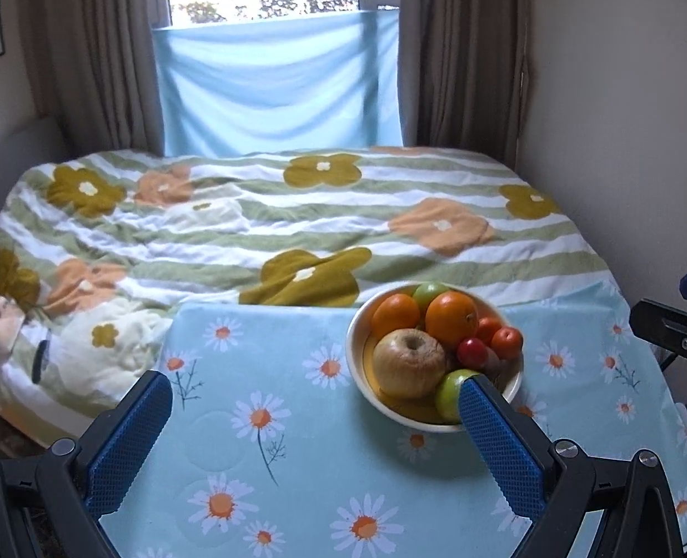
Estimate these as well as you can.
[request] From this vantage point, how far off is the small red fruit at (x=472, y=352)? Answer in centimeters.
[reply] 31.2 cm.
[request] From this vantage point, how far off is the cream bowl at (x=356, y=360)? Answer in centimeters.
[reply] 35.6 cm.
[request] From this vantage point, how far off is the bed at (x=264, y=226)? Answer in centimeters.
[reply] 91.5 cm.
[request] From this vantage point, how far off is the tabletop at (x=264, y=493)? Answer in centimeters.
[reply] 26.6 cm.
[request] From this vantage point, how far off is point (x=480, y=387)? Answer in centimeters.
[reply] 10.5 cm.
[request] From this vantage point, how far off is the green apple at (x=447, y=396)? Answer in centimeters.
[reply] 29.1 cm.
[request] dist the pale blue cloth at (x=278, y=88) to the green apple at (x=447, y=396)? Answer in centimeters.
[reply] 146.6 cm.
